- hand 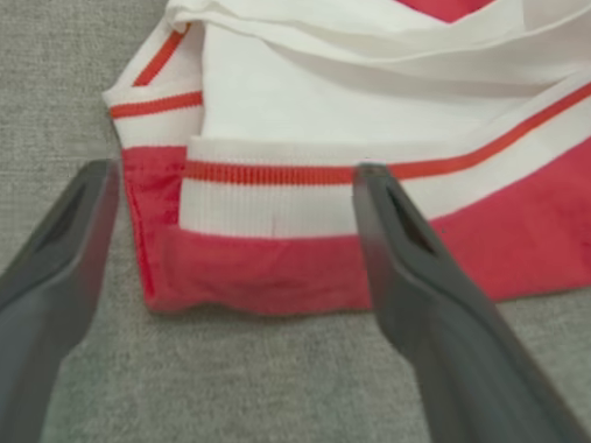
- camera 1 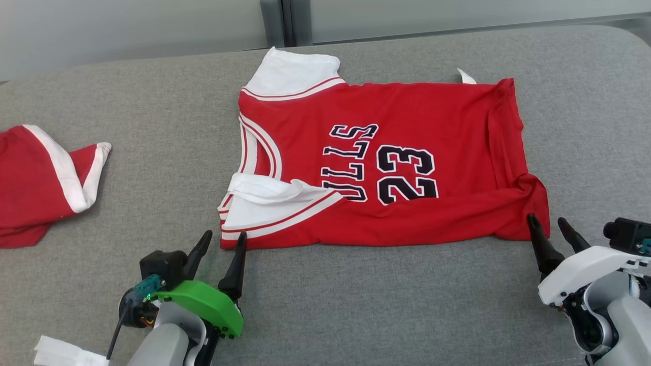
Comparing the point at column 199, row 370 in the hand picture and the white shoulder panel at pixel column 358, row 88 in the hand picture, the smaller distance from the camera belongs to the point at column 199, row 370 in the hand picture.
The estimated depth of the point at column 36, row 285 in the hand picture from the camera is 8 cm.
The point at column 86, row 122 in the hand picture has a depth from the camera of 13 cm.
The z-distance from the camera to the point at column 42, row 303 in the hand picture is 7 cm.
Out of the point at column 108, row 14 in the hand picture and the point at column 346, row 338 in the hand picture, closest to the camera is the point at column 346, row 338 in the hand picture.
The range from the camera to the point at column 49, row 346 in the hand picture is 8 cm.
